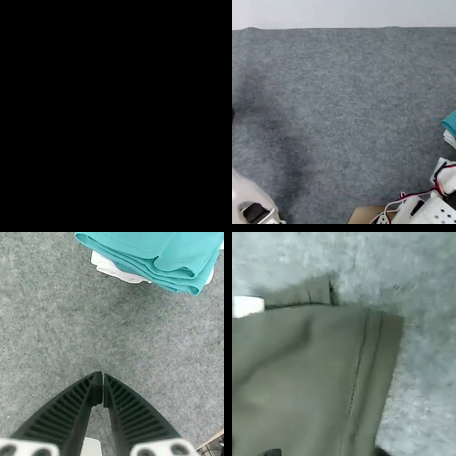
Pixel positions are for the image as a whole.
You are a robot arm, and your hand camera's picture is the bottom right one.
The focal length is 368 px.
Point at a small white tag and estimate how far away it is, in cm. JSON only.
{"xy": [247, 305], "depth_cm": 19.2}
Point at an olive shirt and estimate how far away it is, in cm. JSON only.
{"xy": [278, 388], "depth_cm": 19.5}
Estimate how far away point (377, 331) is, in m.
0.187
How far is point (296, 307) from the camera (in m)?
0.189
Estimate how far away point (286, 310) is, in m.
0.187
